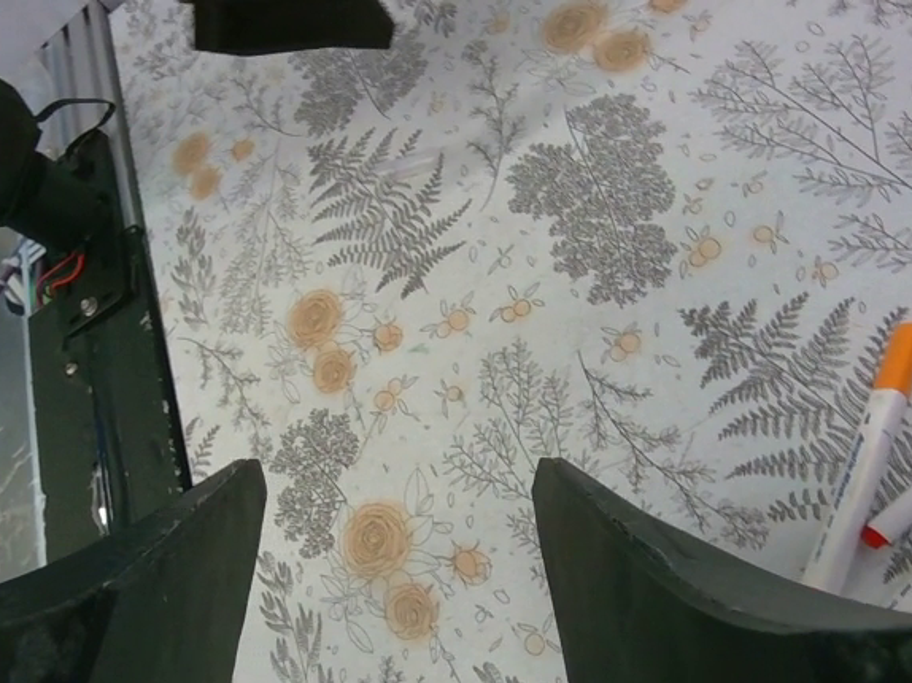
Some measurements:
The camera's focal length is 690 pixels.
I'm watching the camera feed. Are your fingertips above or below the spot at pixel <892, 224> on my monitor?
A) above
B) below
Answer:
B
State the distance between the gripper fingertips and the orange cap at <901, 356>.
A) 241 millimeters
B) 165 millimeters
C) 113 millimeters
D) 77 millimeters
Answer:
A
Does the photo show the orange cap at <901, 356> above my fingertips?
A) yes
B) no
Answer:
A
